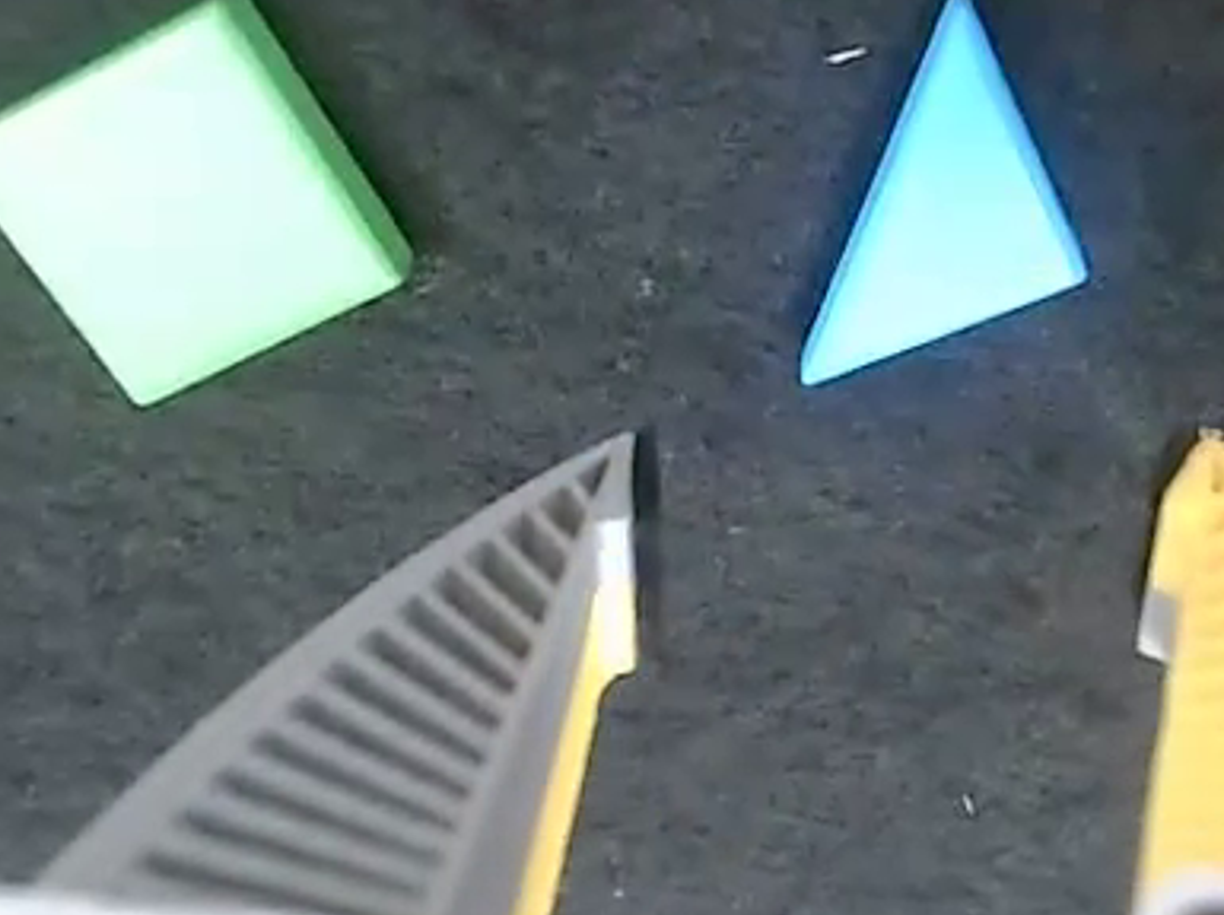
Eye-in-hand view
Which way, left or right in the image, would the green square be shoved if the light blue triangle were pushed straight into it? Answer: Left.
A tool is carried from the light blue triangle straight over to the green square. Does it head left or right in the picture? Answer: Left.
